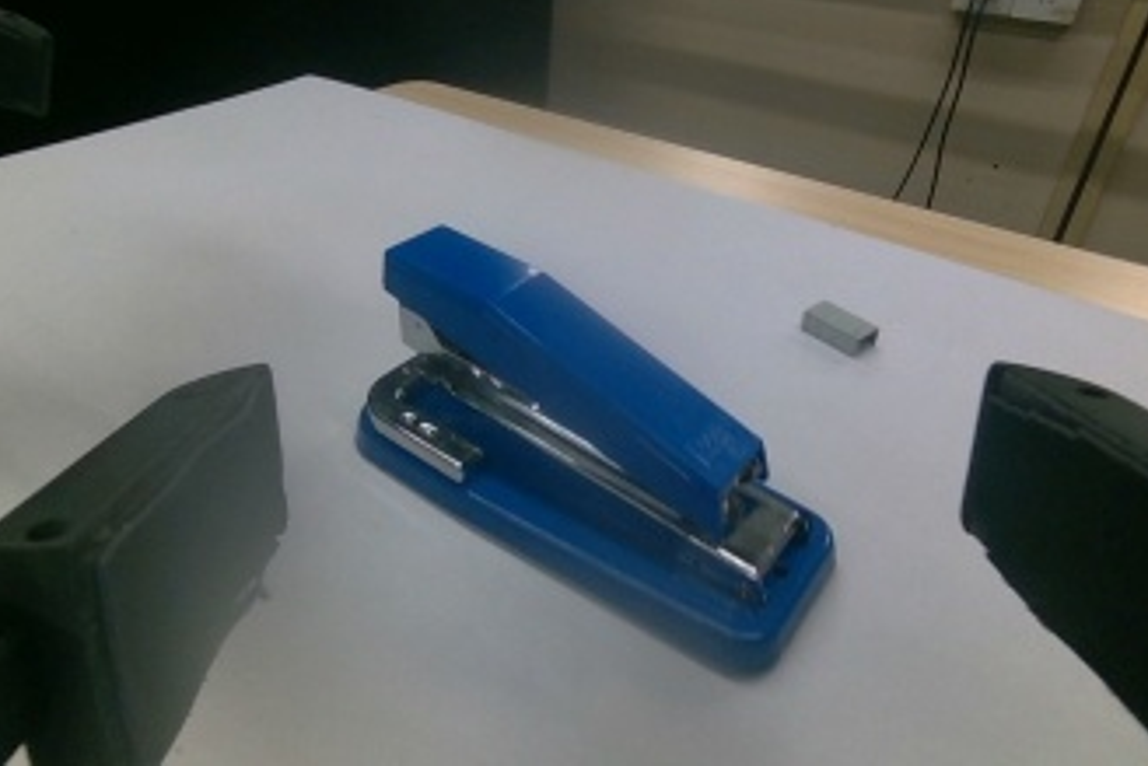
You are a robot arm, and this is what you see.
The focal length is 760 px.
How wide is the stapler at x=586, y=435, so I know how far to open the claw in millimeters? Just the number. Write "N/A" for anything that's not in the picture. -> 58
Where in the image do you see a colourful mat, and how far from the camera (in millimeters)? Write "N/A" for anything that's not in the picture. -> N/A
Point to a staple block, then give the depth in millimeters. Write "N/A" for anything that's not in the picture. -> x=838, y=330, 268 millimeters
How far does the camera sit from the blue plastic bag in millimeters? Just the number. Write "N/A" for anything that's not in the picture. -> N/A
